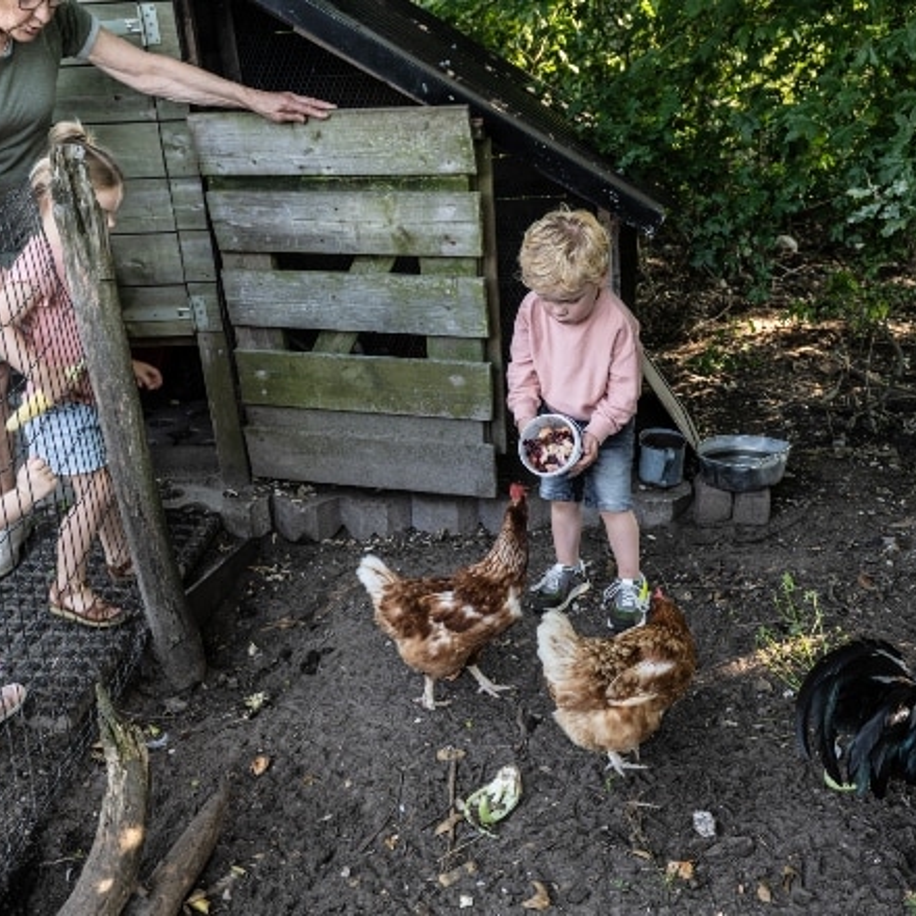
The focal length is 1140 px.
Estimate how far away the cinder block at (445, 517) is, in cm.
496.9
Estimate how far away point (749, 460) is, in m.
4.699
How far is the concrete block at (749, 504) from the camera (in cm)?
468.8
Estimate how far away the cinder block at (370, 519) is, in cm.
500.8
